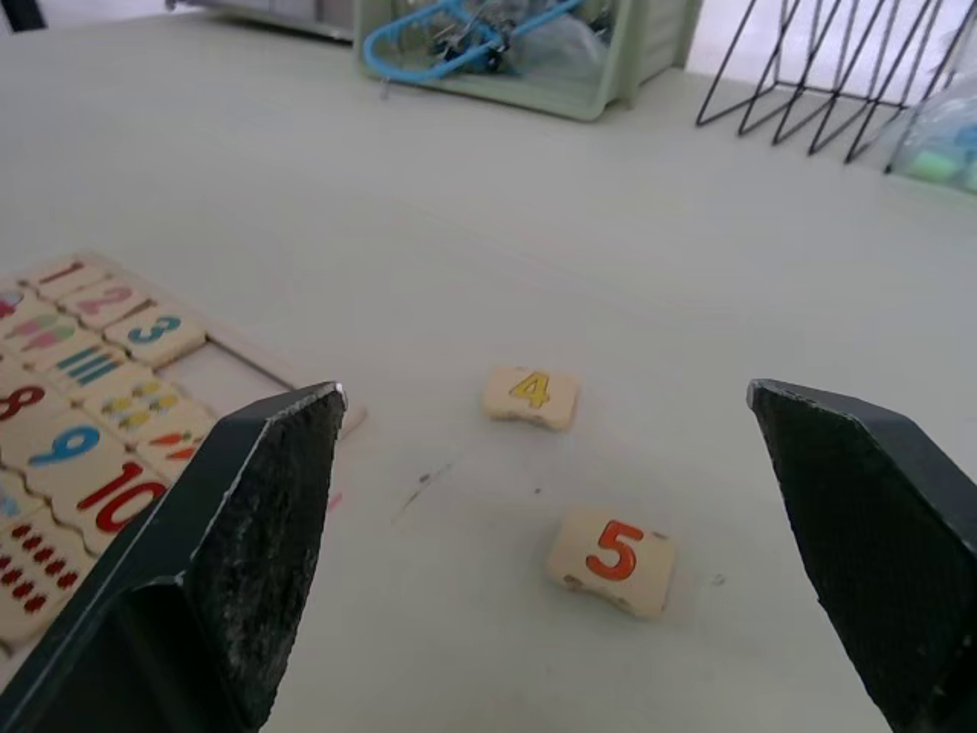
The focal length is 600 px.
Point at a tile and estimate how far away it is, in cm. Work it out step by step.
Pixel: (619, 561)
Edge pixels: (558, 537), (668, 581)
Size in the image = sqrt((668 - 558)^2 + (581 - 537)^2) = 118 px
Physical size: about 3.5 cm
Depth = focal length * physical size / size in the image = 600 * 3.5 / 118 = 17.8 cm
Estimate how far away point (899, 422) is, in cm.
7.4
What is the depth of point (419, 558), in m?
0.180
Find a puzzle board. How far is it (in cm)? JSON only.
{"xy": [119, 377], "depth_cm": 23.1}
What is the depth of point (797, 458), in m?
0.088
